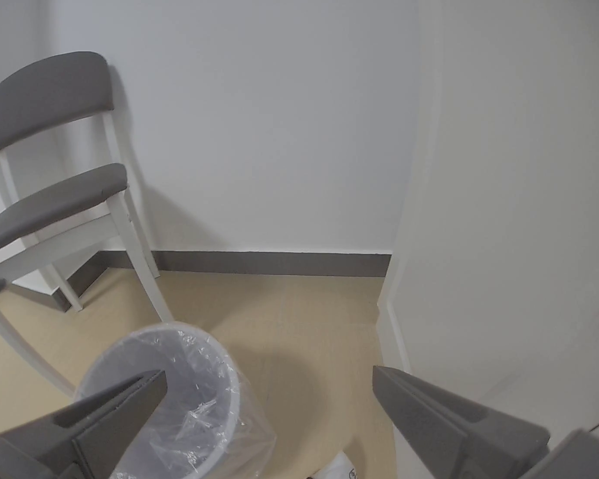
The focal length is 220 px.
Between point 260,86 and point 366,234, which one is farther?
point 366,234

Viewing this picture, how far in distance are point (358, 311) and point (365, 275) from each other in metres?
0.160

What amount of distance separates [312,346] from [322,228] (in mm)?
333

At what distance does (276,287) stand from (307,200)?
0.292m

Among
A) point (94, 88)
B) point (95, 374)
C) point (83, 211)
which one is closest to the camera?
point (95, 374)

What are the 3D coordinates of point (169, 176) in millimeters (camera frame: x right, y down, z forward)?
(-383, -199, 596)

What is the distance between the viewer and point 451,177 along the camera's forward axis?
0.801ft

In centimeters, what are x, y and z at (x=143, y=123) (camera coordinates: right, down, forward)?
(-42.9, -34.4, 51.2)

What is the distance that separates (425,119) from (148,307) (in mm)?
842

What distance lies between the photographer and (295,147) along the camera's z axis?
21.91 inches

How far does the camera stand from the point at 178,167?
0.583 meters

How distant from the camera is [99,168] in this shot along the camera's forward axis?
41.9 centimetres

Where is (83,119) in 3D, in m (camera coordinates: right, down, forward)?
(-0.667, -0.412, 0.474)

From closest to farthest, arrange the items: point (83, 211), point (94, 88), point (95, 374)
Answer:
point (95, 374) → point (83, 211) → point (94, 88)

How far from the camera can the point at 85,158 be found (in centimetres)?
53.4

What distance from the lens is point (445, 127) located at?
0.801 feet

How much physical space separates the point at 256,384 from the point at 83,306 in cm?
71.9

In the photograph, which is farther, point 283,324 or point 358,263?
point 358,263

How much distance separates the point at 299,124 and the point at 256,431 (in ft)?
1.999

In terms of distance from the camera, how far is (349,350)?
51.7 centimetres

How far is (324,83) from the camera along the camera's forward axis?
18.74 inches

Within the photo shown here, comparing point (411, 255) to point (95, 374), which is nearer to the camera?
point (95, 374)

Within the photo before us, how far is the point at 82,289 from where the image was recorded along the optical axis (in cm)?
62.5
